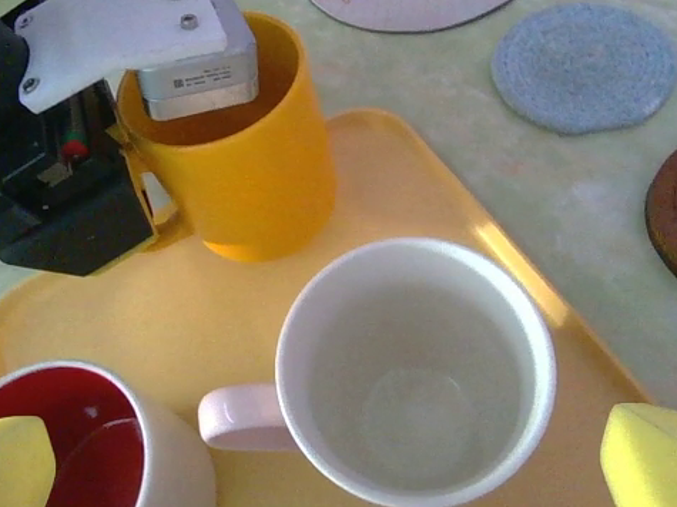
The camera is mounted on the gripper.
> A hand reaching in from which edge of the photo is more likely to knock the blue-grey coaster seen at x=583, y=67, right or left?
right
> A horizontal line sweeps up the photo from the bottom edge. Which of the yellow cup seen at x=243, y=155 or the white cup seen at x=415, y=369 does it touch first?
the white cup
